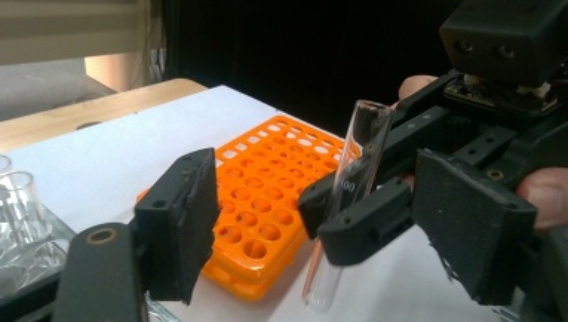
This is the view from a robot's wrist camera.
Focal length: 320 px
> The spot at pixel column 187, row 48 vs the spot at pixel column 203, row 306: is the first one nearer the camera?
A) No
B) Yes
A
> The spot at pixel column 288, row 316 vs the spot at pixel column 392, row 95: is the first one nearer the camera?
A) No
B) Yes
B
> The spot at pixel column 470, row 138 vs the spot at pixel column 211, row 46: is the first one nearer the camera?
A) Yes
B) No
A
